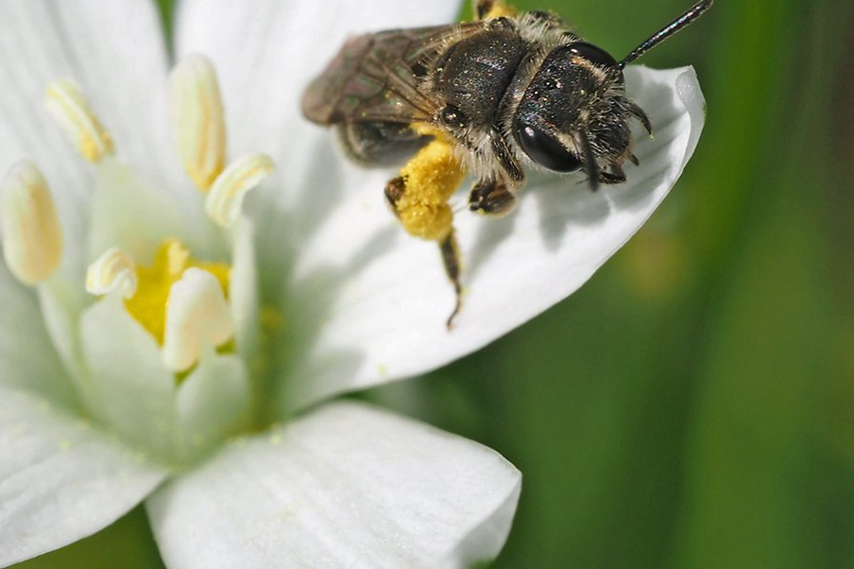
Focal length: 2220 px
What's the distance from my viewpoint to the pale anther at (198,119)?
(A) 29 mm (B) 55 mm
=> B
What's the distance from my viewpoint to the bee at (481,111)?
(A) 193 mm (B) 97 mm (C) 384 mm (D) 49 mm
=> D
What's the distance from my viewpoint to the yellow pollen clump at (429,190)?
(A) 164 mm (B) 294 mm (C) 92 mm (D) 51 mm
=> D
What's the distance from my viewpoint to the white petal at (503,260)?
(A) 52 mm (B) 103 mm (C) 204 mm
=> A
What's the distance from my viewpoint to pixel (79,33)?
(A) 28 mm (B) 58 mm
=> B
What's the distance from my viewpoint to pixel (210,96)?
(A) 31 mm (B) 55 mm (C) 97 mm (D) 18 mm
=> B
Camera distance of pixel (314,252)?
(A) 83 mm (B) 57 mm
=> B
Distance of the pale anther at (198,119) relative to the yellow pollen clump at (429,190)?
=> 7 mm.
